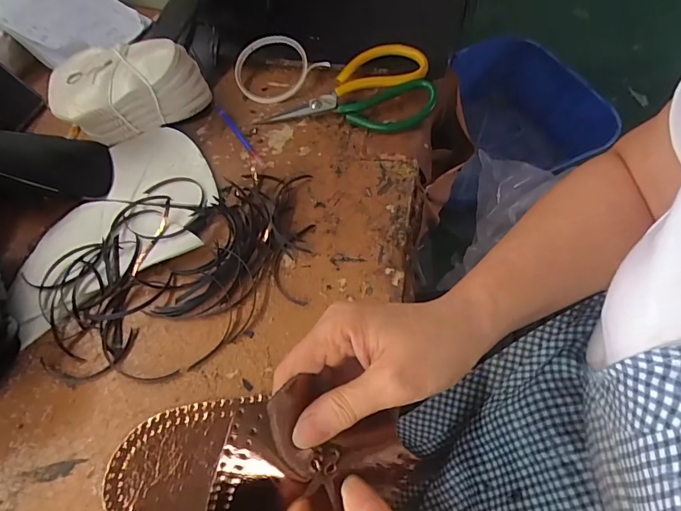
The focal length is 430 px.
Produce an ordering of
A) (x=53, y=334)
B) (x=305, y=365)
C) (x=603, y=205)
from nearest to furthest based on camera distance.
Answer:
(x=305, y=365) < (x=603, y=205) < (x=53, y=334)

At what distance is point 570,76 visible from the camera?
1.406 metres

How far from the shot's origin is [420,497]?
0.423 metres

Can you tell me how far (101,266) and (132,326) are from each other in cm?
6.5

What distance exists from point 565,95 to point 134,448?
5.189 feet

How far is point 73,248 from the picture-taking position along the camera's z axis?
0.385 meters

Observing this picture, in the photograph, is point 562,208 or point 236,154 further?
point 236,154

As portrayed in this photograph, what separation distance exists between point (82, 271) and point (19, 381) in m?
0.097

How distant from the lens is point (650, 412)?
0.202 meters

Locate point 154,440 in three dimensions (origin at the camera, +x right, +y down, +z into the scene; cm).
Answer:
(-13.3, 13.2, 30.7)

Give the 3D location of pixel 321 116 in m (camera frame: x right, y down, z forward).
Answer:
(-0.020, -0.150, 0.465)

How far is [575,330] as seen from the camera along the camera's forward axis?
1.217 feet

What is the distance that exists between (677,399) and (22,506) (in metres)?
0.394

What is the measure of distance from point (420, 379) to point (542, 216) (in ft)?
0.544

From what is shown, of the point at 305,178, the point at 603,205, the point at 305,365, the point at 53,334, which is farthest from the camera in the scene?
the point at 305,178

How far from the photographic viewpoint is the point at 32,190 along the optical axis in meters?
0.398

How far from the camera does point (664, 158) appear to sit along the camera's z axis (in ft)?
0.927

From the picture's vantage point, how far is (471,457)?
0.382 metres

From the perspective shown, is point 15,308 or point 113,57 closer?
point 15,308

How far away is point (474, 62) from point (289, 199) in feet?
3.442

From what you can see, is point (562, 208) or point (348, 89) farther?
point (348, 89)

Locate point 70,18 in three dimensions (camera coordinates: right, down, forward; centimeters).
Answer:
(-34.9, -30.6, 55.7)

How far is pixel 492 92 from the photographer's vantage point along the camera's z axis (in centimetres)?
135.2
